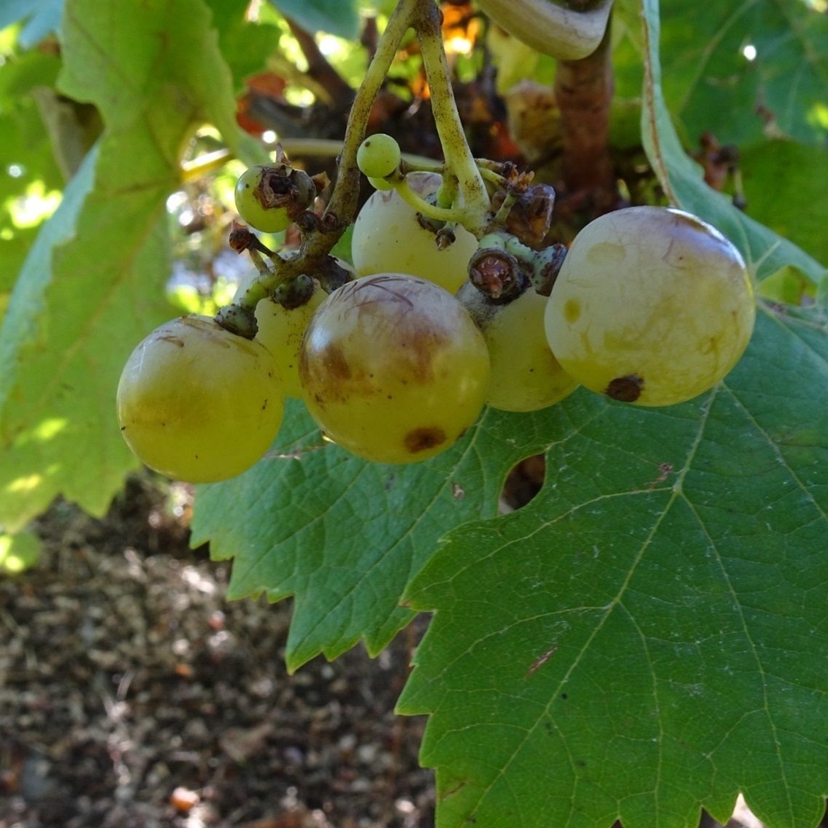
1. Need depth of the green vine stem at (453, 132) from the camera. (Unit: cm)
11.5 centimetres.
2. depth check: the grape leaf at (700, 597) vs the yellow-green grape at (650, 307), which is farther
The grape leaf.
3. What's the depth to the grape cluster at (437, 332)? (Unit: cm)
10.5 centimetres.
